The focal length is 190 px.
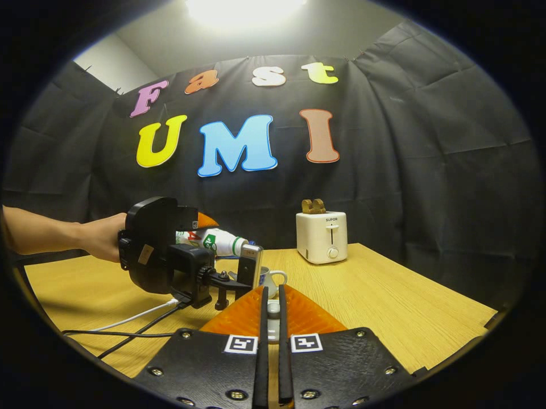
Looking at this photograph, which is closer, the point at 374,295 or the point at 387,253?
the point at 374,295

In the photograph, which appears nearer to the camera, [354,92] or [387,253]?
[387,253]

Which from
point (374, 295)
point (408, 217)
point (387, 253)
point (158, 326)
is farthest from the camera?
point (387, 253)

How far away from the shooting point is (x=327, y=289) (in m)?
0.311

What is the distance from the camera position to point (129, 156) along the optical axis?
0.719 m

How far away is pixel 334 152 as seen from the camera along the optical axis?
732 mm

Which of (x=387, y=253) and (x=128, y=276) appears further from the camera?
(x=387, y=253)

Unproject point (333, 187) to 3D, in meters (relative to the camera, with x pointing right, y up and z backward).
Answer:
(0.256, 0.081, -0.732)

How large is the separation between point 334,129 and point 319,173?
260mm

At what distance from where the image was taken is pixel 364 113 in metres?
0.690

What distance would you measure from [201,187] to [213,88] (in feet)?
2.223

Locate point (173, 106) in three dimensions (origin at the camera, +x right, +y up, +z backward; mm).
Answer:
(-564, 649, -783)

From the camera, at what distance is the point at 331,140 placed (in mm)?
733

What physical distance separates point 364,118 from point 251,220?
757 mm

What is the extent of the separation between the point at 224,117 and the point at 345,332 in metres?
0.924

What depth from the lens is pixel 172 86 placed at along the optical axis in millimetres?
804

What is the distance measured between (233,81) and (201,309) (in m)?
1.155

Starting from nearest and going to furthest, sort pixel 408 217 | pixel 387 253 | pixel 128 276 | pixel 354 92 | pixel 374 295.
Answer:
pixel 374 295, pixel 128 276, pixel 408 217, pixel 387 253, pixel 354 92

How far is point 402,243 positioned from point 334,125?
648 millimetres

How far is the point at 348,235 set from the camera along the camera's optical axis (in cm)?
70.7

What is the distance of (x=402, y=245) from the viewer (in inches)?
22.00

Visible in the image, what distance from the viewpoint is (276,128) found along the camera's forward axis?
74.1 cm

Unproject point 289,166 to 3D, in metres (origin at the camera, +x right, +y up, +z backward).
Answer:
(0.070, 0.180, -0.731)
